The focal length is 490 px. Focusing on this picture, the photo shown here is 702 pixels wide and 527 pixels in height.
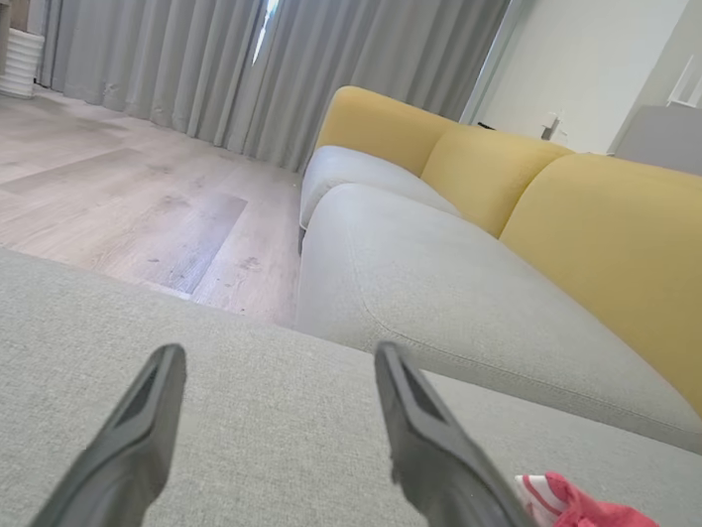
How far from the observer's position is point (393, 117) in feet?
9.154

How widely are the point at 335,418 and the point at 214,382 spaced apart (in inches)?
3.17

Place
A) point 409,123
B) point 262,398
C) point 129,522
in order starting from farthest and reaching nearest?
1. point 409,123
2. point 262,398
3. point 129,522

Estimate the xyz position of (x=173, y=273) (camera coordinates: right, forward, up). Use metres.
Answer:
(-0.495, 1.301, -0.024)

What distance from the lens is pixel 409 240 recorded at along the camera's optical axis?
0.995 metres

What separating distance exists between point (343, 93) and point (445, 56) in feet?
3.638

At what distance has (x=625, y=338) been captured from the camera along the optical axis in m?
1.014

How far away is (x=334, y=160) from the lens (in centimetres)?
218.5

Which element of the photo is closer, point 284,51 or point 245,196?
point 245,196

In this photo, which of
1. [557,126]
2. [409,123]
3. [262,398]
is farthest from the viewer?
[409,123]

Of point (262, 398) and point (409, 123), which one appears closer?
point (262, 398)

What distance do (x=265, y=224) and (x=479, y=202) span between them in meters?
0.853

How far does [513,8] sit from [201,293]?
123.83 inches

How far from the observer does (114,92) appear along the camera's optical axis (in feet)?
11.171

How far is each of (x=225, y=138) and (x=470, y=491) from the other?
3.768 meters

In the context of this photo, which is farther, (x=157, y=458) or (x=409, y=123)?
(x=409, y=123)

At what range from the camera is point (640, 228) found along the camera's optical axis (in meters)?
1.121

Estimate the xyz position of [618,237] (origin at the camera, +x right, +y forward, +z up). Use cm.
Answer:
(58.2, 117.1, 5.2)

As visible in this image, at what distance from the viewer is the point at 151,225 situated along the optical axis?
1573 mm

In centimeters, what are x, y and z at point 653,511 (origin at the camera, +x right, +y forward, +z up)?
(20.6, 34.0, -16.9)

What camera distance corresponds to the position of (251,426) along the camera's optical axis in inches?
10.34

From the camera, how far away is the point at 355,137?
2829mm

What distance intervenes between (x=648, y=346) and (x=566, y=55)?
1.929m
